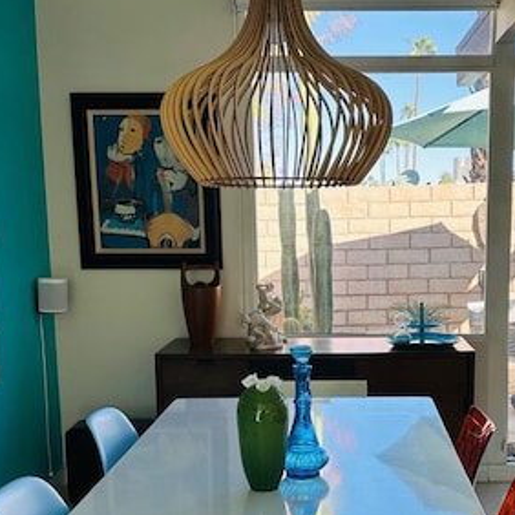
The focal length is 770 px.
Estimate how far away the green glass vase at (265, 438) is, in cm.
193.2
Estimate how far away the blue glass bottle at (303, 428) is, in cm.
207.4
